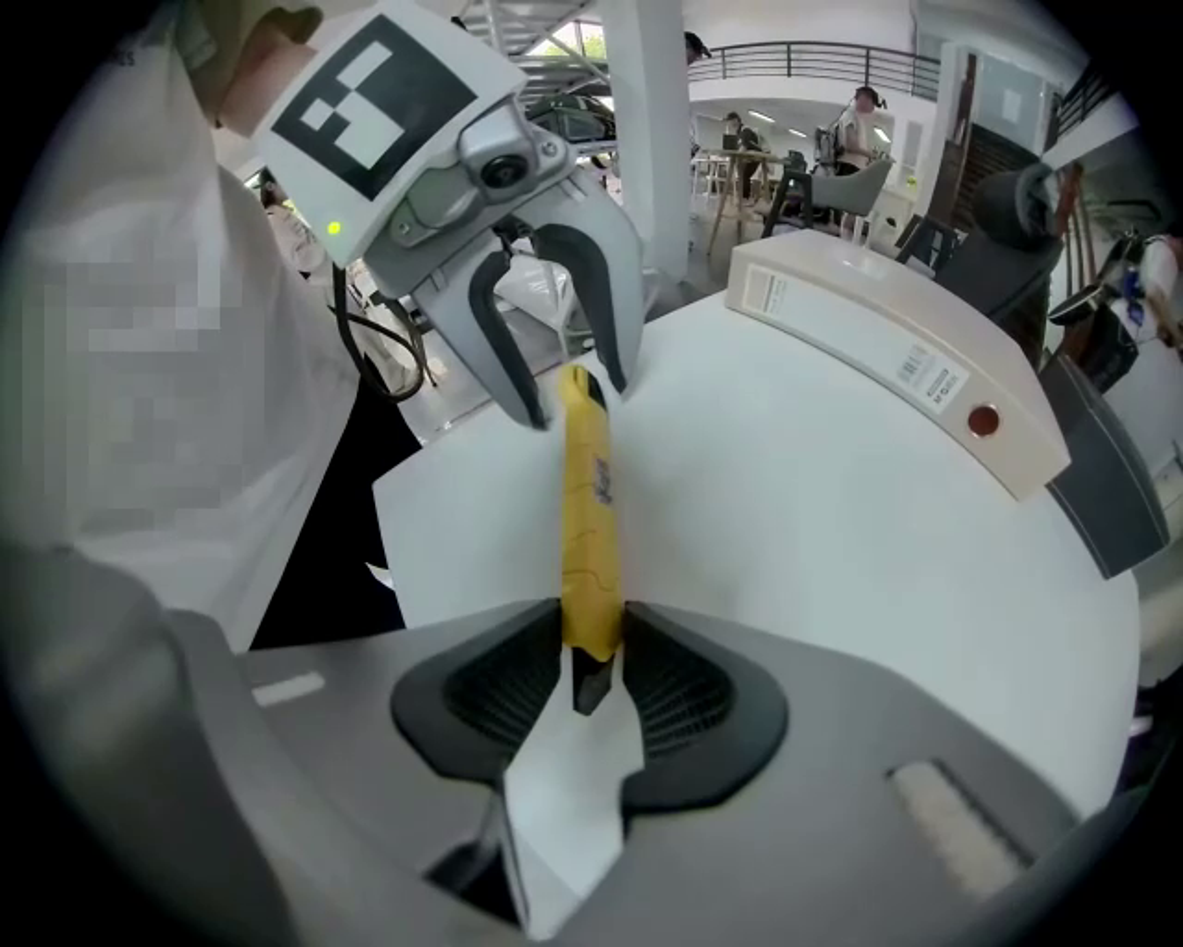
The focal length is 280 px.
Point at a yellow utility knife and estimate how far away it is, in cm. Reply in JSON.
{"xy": [588, 511], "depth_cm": 12.7}
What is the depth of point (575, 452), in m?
0.139
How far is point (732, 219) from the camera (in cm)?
167.9
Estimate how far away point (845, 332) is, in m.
0.157
